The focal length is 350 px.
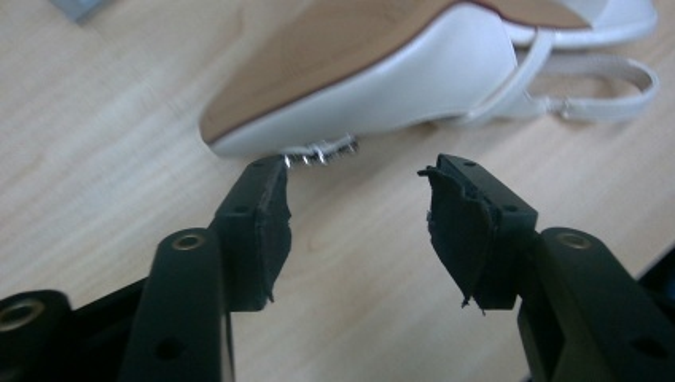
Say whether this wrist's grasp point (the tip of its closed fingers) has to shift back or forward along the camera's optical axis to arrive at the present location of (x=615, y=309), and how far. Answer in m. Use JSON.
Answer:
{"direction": "back", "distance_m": 0.052}

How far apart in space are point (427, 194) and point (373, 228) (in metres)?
0.04

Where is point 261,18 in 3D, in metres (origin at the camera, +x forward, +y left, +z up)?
(0.191, 0.042, 0.096)

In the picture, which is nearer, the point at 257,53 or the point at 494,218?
the point at 494,218

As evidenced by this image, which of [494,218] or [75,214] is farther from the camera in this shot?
[75,214]

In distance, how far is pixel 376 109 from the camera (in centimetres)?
13.9

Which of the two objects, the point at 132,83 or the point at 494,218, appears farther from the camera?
the point at 132,83

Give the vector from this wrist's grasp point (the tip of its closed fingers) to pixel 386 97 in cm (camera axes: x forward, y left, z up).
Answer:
(2.8, -1.4, 3.2)

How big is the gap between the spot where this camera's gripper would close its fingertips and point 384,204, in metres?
0.08

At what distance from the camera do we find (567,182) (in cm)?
19.2

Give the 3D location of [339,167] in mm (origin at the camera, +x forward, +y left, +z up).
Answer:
(188, -1, 13)

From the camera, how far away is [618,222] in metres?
0.19

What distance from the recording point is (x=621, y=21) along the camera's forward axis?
179 mm

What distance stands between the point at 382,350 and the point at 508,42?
0.527 feet

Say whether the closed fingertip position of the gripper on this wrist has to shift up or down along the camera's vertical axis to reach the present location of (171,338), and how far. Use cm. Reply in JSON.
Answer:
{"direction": "down", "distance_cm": 2.7}

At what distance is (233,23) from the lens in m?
0.19

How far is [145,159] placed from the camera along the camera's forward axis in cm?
18.5

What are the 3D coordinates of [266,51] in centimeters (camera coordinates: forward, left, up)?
(18.7, 3.9, 7.6)

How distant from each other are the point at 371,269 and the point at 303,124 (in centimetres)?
8.9

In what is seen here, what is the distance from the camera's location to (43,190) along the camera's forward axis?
182mm

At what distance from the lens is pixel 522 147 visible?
19.2 centimetres

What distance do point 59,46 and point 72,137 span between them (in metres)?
0.05

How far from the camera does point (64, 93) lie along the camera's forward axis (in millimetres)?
185

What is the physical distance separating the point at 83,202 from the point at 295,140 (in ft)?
0.41

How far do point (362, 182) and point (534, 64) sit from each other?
9.7cm
